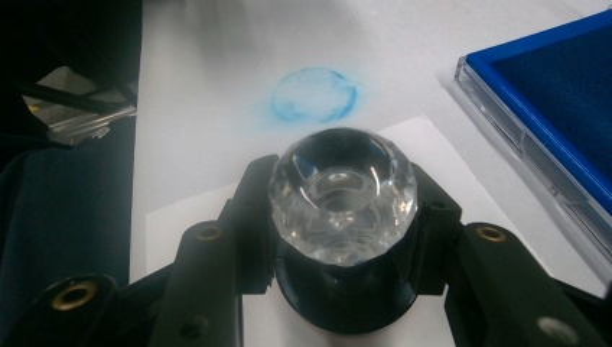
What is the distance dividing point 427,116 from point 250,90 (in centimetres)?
10.2

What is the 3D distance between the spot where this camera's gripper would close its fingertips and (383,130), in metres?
0.060

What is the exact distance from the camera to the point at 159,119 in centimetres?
18.8

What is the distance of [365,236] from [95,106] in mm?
1445

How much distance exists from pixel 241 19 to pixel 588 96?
8.35 inches

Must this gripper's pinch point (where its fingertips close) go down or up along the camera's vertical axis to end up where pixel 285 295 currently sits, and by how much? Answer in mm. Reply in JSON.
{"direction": "down", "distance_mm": 28}

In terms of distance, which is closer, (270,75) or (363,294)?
(363,294)

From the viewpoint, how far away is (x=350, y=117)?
6.49 inches

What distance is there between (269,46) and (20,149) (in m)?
0.216

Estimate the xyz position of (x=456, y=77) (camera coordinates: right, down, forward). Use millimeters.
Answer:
(81, -51, 166)

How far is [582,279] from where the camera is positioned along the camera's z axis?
0.108 meters

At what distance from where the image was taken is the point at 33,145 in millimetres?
254

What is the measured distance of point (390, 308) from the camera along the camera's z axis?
85 mm

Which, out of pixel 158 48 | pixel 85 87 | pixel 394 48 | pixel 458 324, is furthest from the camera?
pixel 85 87

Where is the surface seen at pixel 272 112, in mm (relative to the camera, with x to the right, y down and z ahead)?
(-19, -34, 176)

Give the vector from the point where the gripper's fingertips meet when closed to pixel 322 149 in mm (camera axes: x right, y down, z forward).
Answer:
(-4, -13, -28)

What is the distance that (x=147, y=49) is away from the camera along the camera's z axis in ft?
0.757

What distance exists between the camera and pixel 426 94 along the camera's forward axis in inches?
6.51

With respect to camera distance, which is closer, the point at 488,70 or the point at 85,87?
the point at 488,70

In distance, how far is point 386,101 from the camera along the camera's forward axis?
167 mm

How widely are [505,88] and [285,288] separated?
0.131 m

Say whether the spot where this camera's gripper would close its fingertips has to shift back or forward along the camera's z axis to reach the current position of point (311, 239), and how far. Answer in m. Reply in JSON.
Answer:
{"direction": "back", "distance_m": 0.037}

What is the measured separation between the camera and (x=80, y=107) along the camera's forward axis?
1.213m

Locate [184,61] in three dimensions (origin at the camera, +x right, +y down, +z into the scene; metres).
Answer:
(-0.084, -0.077, 0.216)

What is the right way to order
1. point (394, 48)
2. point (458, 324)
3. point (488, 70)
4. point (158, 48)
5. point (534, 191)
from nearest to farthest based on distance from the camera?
point (458, 324) → point (534, 191) → point (488, 70) → point (394, 48) → point (158, 48)

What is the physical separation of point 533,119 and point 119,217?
0.215 metres

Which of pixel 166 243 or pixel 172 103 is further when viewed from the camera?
pixel 172 103
